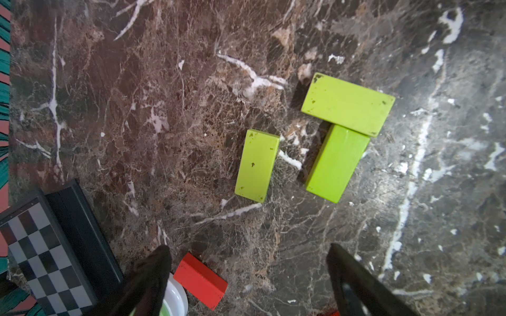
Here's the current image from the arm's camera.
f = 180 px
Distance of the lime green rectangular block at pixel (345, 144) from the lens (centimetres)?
About 14.2 centimetres
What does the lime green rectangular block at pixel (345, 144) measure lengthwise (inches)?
About 2.2 inches
